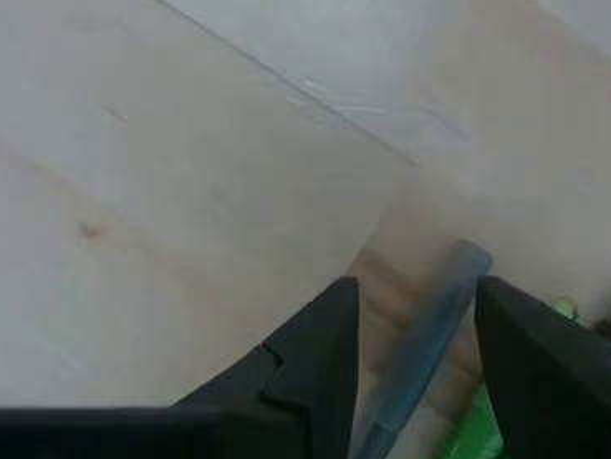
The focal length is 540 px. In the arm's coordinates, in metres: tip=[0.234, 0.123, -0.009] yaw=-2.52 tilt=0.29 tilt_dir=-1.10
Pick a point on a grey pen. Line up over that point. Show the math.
Grey pen: pixel (419, 348)
Where the gripper would land: (415, 289)
Offset right in the image ~ 0.001 m
Offset up in the image ~ -0.013 m
Image right, in the arm's axes = (cos(yaw), sin(yaw)) = (cos(-2.52), sin(-2.52)) = (-0.813, -0.582)
Image up, in the arm's axes = (-sin(yaw), cos(yaw)) = (0.582, -0.813)
Move = offset right * image right + offset up * image up = 0.001 * (-0.813, -0.582) + (-0.013) * (0.582, -0.813) = (-0.008, 0.010) m
Goal = tip + move = (0.234, 0.123) + (-0.008, 0.010) = (0.226, 0.133) m
Length of the move = sqrt((-0.008)**2 + 0.010**2) = 0.013 m
Lined up before moving (within 0.02 m)? 0.013 < 0.02, so yes
